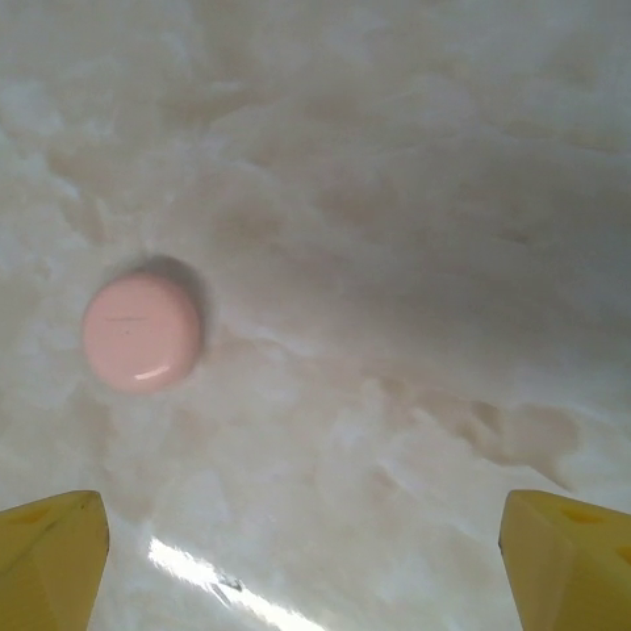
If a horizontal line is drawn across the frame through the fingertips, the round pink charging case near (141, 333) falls above it.
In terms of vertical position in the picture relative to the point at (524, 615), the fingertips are further up.
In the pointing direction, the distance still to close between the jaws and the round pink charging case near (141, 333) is 11 centimeters.
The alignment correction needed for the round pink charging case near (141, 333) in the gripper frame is 6 centimeters to the left and 2 centimeters down.
